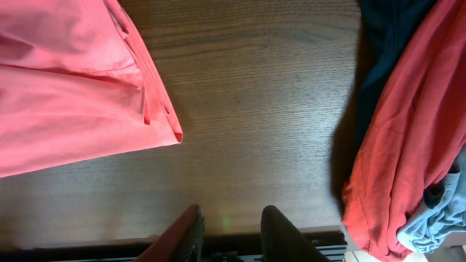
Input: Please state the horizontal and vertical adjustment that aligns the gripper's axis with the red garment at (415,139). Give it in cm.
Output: right by 17.6 cm, then down by 3.0 cm
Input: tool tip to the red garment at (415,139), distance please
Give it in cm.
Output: 22.1 cm
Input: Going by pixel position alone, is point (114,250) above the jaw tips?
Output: no
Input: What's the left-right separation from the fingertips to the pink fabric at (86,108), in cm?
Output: left by 15.7 cm
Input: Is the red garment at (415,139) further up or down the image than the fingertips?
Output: up
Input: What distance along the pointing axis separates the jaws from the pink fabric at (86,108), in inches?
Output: 6.5 in
